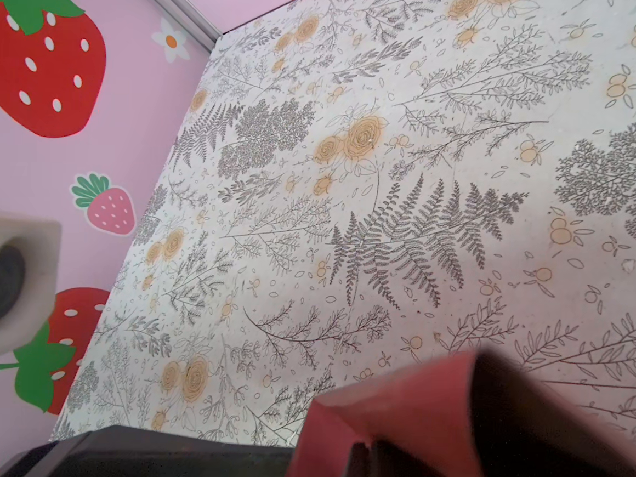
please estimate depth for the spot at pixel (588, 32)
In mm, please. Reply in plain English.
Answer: Maybe 237 mm.
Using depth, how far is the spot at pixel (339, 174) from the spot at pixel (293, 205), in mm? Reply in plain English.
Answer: Roughly 56 mm in a straight line.
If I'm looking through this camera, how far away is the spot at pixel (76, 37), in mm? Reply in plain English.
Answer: The spot at pixel (76, 37) sits about 583 mm away.
